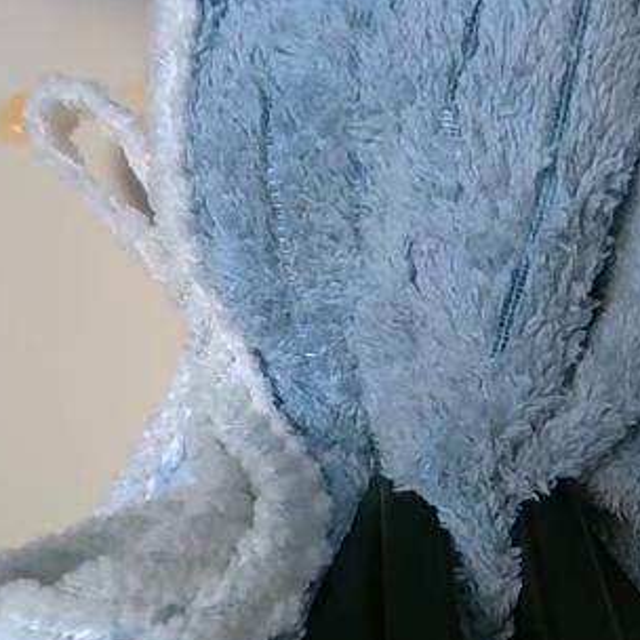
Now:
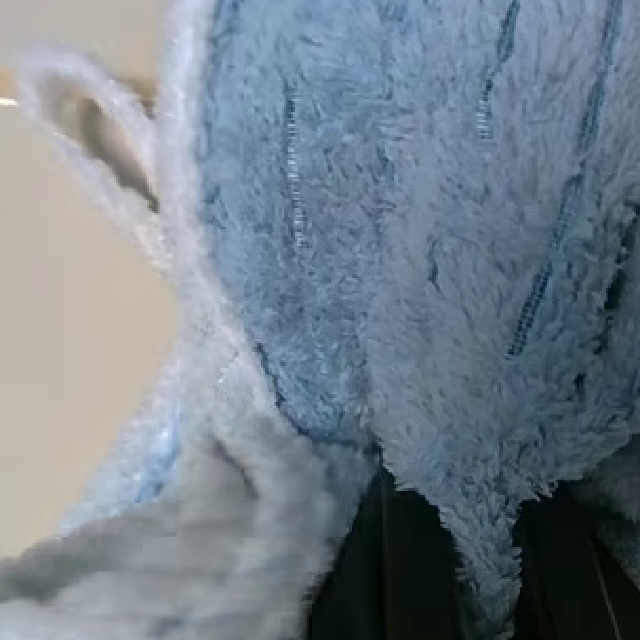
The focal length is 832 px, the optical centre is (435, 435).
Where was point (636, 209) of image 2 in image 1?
moved
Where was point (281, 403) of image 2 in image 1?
moved
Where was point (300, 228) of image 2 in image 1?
moved
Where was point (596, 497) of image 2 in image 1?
moved
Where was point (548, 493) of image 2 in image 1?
moved
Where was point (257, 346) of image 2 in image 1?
moved
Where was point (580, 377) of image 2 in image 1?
moved
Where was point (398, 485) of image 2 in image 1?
moved
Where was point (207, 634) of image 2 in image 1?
moved
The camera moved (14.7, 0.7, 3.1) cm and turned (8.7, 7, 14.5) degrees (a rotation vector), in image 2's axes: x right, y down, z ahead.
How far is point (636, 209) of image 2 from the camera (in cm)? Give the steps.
Match in image 1: it moved, so can't triangulate
Estimated depth ≈ 11.3 cm
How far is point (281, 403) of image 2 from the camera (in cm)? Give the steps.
Match in image 1: it moved, so can't triangulate
Estimated depth ≈ 11.8 cm
